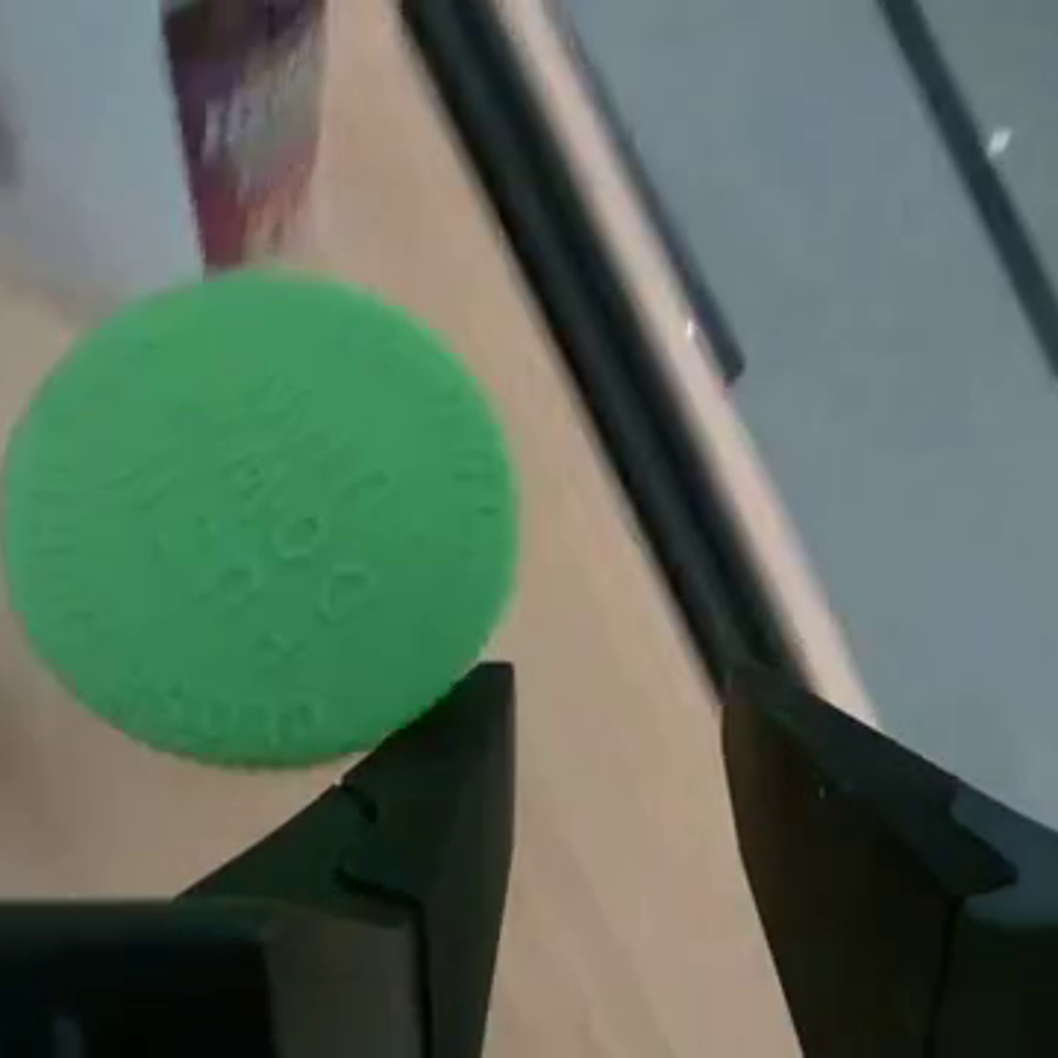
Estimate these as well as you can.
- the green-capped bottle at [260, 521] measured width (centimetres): 4.3
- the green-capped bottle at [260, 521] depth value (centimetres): 8.2
